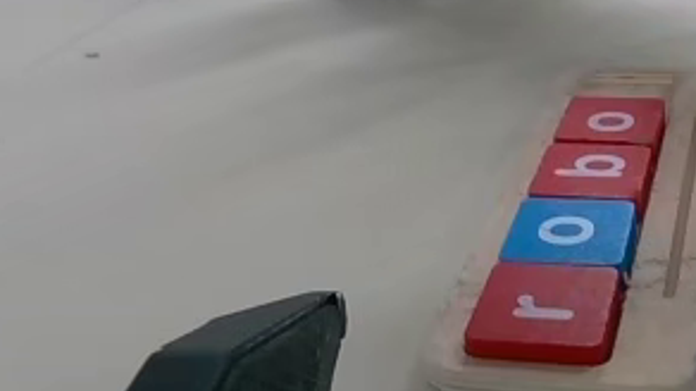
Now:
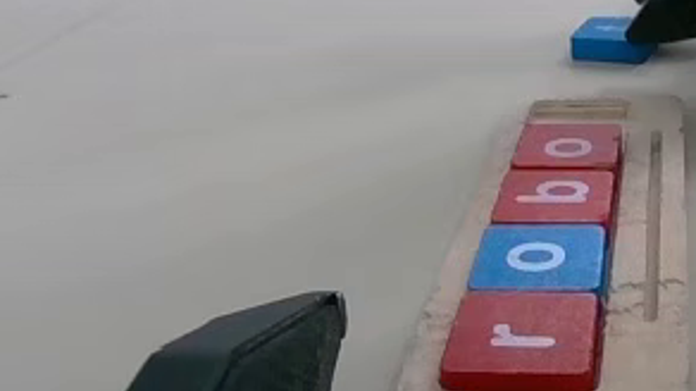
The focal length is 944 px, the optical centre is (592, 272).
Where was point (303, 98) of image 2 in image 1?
[368, 64]
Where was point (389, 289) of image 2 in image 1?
[430, 256]
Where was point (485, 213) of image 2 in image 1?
[524, 185]
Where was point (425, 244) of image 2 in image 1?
[468, 212]
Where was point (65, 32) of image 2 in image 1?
out of view
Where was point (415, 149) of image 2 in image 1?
[469, 117]
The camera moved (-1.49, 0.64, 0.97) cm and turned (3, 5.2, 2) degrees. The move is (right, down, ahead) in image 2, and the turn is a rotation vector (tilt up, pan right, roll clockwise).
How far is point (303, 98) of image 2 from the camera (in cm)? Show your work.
Match in image 1: (368, 64)
Lens distortion: small
Without the rotation = (368, 64) rotated by (-3, -5.2, -2) degrees = (272, 120)
Parallax in x = 272 - 303 = -31 px
Pixels from centre = 272 - 592 = -320 px
Depth = (focal length · move right - pixels from centre · move ahead) / parallax = (944 · (-1.49) - (-320) · 0.97) / (-31) = (-1406.56 - (-310.4)) / (-31) = -1096.16 / (-31) = 35.4 cm
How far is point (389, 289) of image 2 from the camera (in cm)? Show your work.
Match in image 1: (430, 256)
Lens distortion: small
Without the rotation = (430, 256) rotated by (-3, -5.2, -2) degrees = (340, 313)
Parallax in x = 340 - 389 = -49 px
Pixels from centre = 340 - 592 = -252 px
Depth = (focal length · move right - pixels from centre · move ahead) / parallax = (944 · (-1.49) - (-252) · 0.97) / (-49) = (-1406.56 - (-244.44)) / (-49) = -1162.12 / (-49) = 23.7 cm
